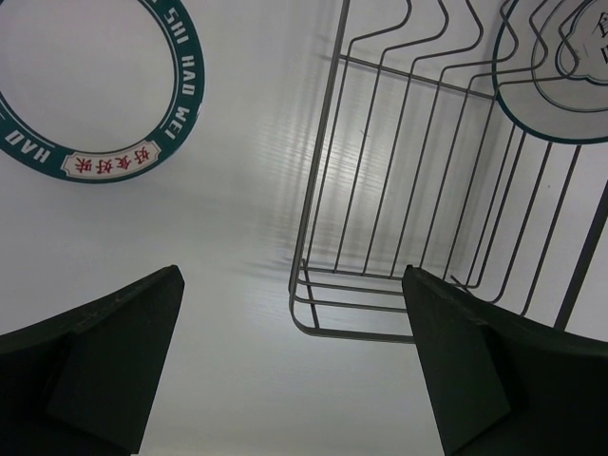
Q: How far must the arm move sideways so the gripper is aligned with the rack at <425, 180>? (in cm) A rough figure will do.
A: It comes to 13 centimeters to the right.
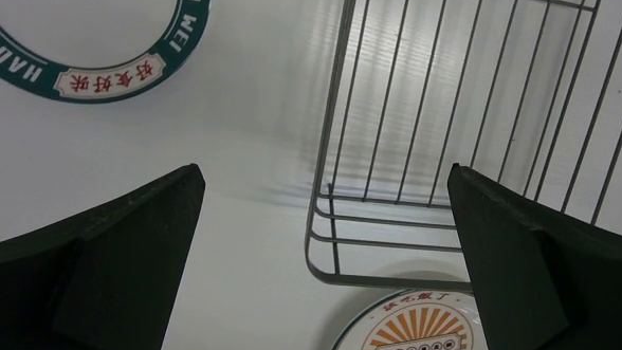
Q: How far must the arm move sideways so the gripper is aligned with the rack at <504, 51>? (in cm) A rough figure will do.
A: It comes to 15 centimeters to the right.
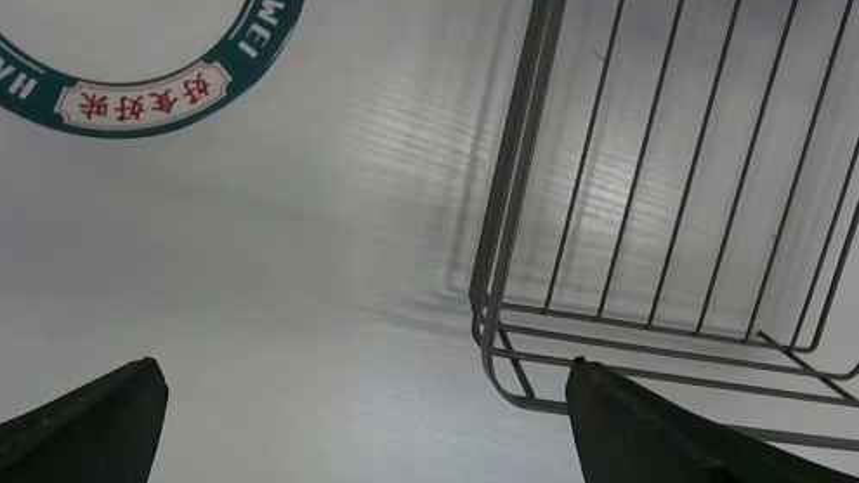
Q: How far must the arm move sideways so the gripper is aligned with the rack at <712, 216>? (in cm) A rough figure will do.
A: It comes to 18 centimeters to the right.
